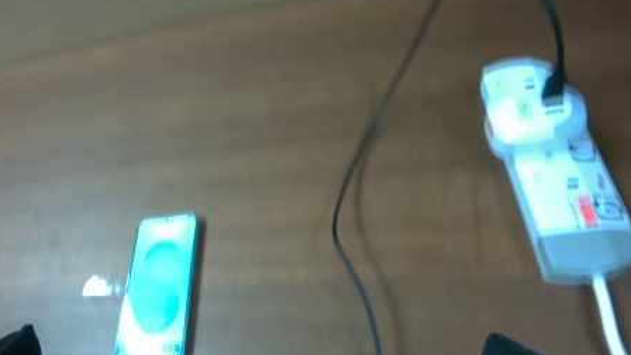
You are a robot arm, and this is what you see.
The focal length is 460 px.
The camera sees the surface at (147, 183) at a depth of 49.7 centimetres.
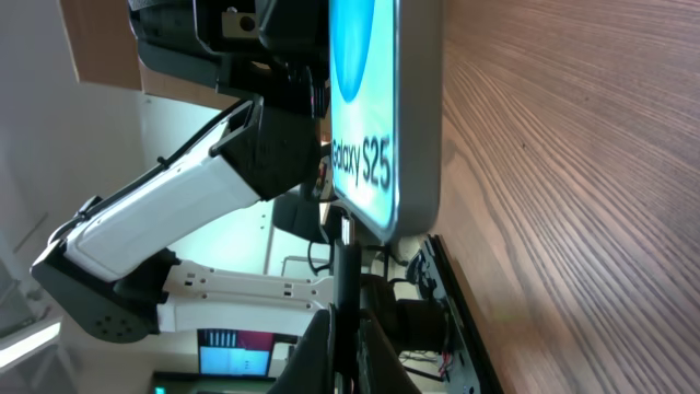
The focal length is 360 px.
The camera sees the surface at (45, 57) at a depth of 280.0 centimetres.
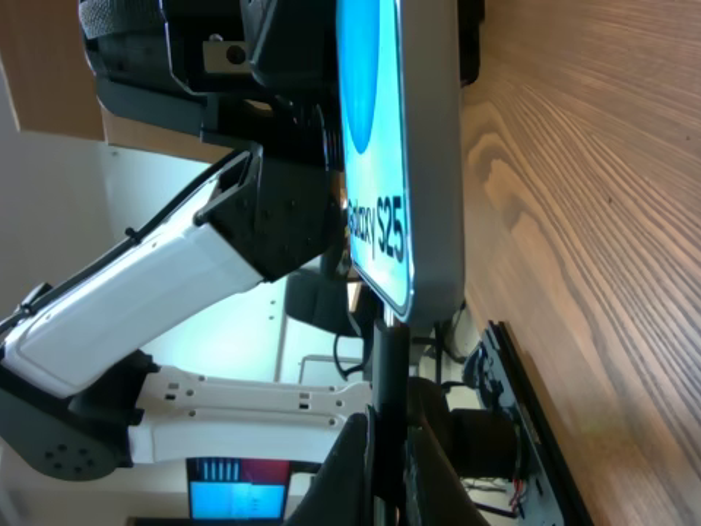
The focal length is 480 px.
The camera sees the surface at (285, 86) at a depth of 13.9 centimetres.
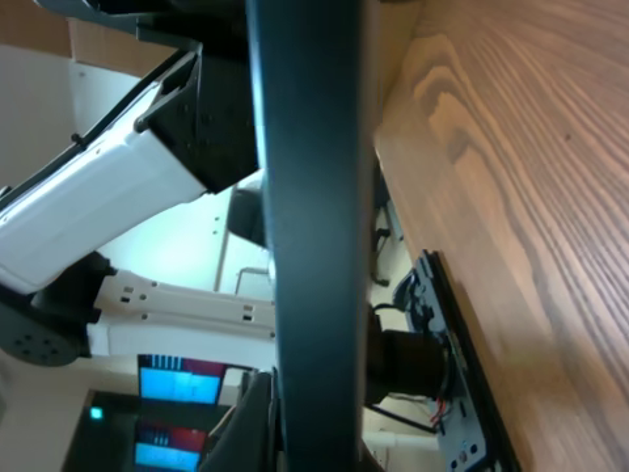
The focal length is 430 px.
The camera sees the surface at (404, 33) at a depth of 72.7 centimetres.
